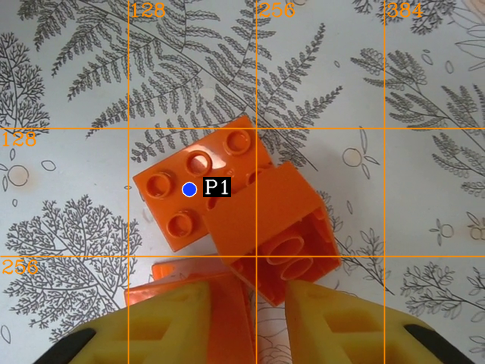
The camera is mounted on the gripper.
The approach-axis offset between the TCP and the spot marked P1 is 0.026 meters.
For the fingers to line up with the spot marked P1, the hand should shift 0.021 meters to the left.
